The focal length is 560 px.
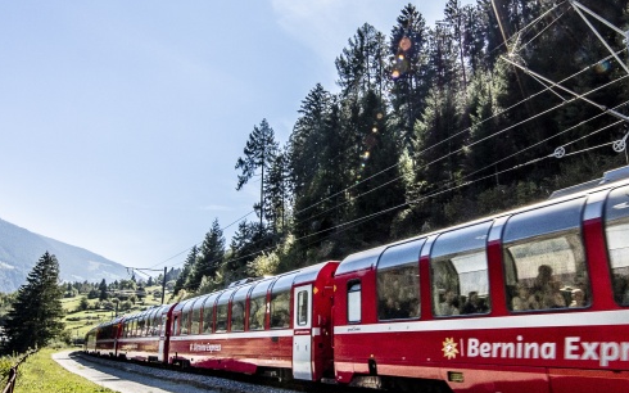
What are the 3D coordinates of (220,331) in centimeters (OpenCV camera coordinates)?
(-357, 504, 2027)

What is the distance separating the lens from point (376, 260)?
41.3ft

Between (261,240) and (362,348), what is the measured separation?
158 feet

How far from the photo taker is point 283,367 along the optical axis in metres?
16.0

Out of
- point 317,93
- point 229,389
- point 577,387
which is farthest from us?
point 317,93

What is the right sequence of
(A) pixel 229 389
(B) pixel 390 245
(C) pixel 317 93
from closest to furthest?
(B) pixel 390 245 → (A) pixel 229 389 → (C) pixel 317 93

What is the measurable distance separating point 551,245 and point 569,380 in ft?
6.12

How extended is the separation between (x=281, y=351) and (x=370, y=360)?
4480 mm

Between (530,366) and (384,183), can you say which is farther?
(384,183)

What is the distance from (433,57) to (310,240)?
94.0ft

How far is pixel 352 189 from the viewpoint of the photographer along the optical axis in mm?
43637

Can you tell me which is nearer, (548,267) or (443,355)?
(548,267)

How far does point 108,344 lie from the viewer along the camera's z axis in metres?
42.8

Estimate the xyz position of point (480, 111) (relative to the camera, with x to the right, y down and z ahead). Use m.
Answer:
(10.86, -5.62, 39.68)

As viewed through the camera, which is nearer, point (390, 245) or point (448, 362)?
point (448, 362)

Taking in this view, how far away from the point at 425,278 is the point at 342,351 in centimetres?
349

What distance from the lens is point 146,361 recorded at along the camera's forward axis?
3140cm

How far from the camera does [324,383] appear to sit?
15.9m

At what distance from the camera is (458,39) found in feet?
203

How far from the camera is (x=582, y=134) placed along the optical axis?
30185 mm

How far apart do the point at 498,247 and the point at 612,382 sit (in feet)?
8.54

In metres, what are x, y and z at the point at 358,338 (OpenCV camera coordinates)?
(0.91, 3.20, 12.65)

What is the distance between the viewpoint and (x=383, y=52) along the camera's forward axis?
6424 centimetres
